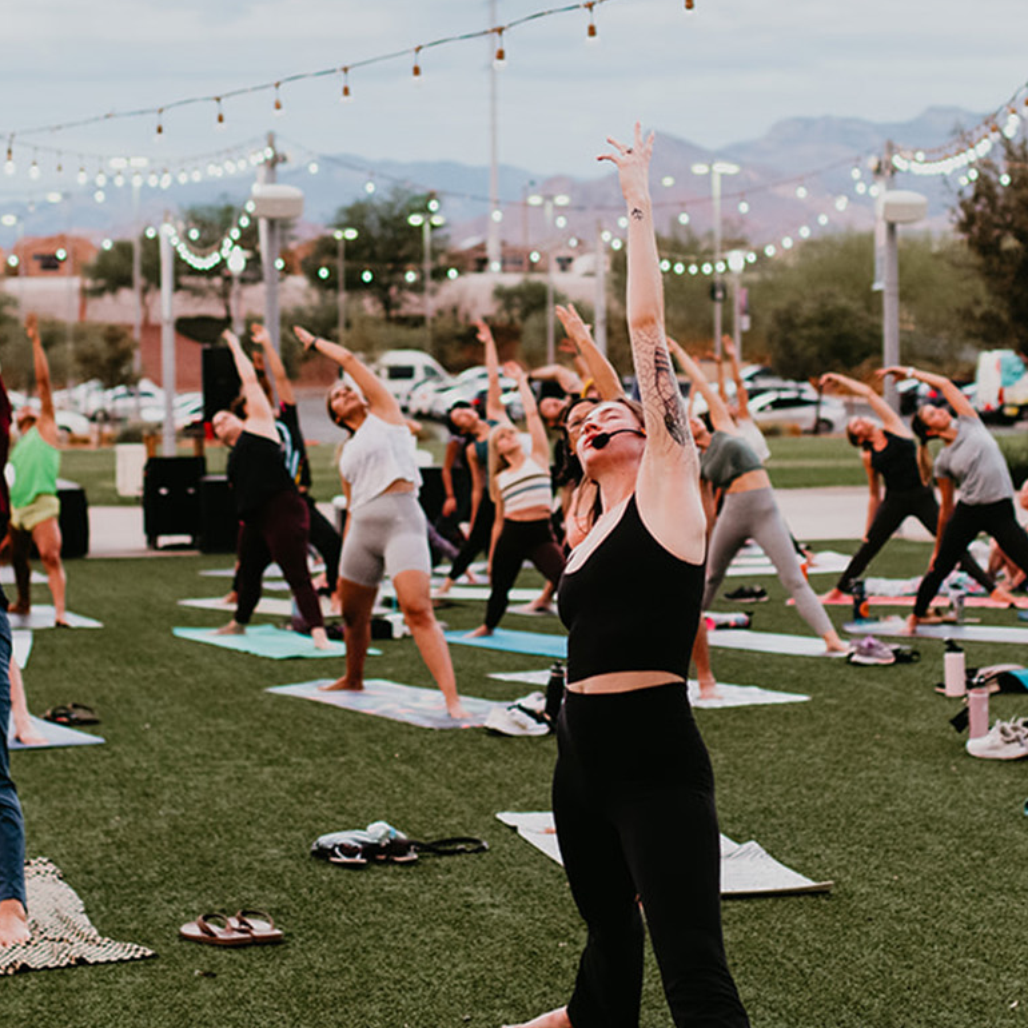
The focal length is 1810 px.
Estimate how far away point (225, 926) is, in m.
5.594
